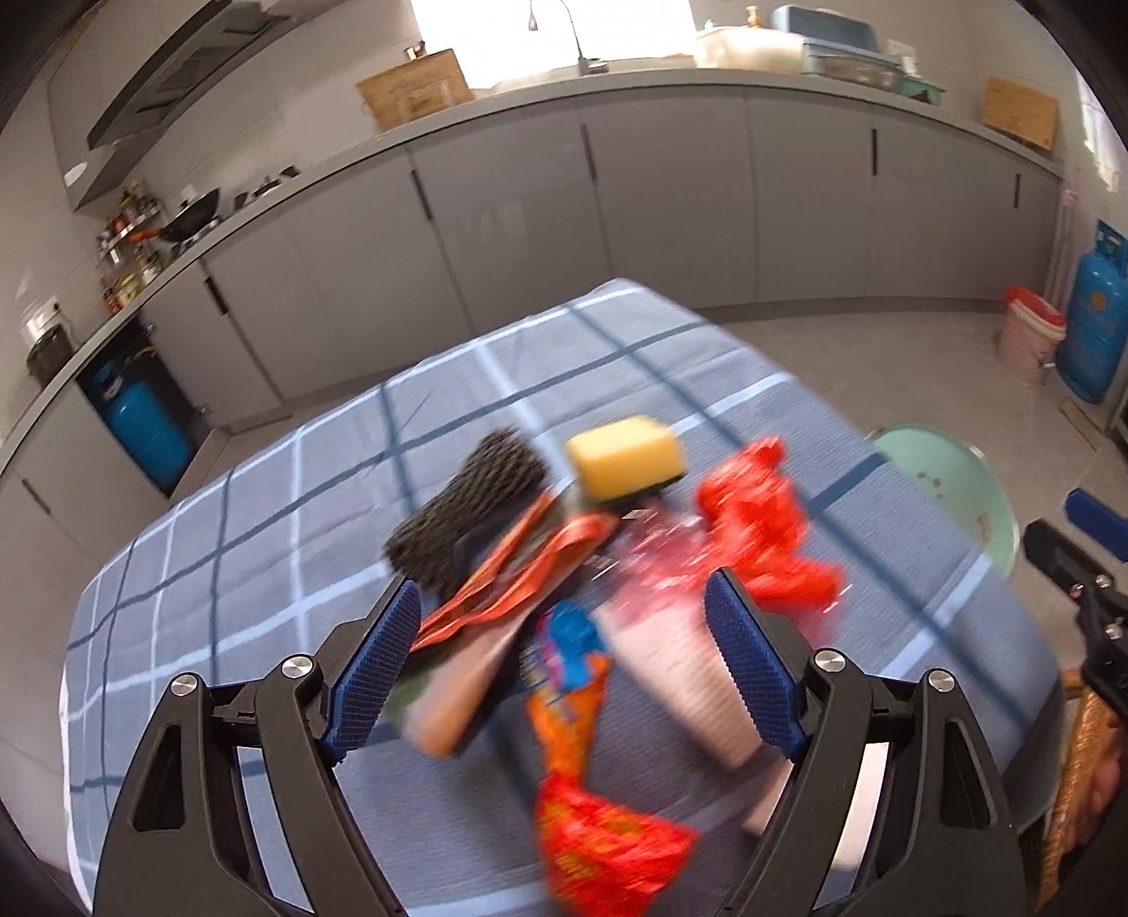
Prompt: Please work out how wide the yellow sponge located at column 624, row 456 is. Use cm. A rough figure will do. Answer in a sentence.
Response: From the image, the width of the yellow sponge located at column 624, row 456 is estimated at 6 cm.

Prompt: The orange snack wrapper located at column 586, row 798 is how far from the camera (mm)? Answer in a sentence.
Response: Relative to the camera, the orange snack wrapper located at column 586, row 798 sits at a depth of 135 mm.

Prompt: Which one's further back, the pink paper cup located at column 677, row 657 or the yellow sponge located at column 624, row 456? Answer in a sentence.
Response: Given the pink paper cup located at column 677, row 657 and the yellow sponge located at column 624, row 456, the farther one from the lens is the yellow sponge.

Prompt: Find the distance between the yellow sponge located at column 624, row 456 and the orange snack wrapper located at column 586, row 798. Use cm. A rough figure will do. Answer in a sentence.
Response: The distance of the yellow sponge located at column 624, row 456 from the orange snack wrapper located at column 586, row 798 is about 16 cm.

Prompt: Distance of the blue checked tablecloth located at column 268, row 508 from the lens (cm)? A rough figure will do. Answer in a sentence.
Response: Relative to the camera, the blue checked tablecloth located at column 268, row 508 sits at a depth of 33 cm.

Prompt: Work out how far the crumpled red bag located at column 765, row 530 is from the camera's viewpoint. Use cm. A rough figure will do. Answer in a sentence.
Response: In camera coordinates, the crumpled red bag located at column 765, row 530 has a depth of 16 cm.

